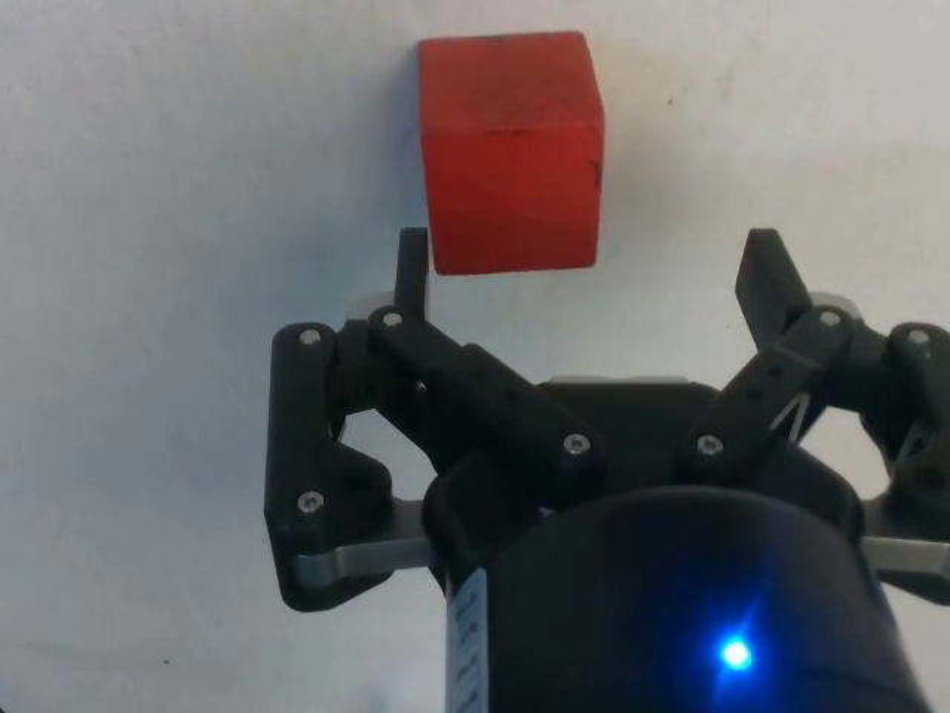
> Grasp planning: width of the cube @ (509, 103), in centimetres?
4.7 centimetres
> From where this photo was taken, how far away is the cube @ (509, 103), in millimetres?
240 millimetres
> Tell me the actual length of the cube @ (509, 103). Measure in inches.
2.6 inches
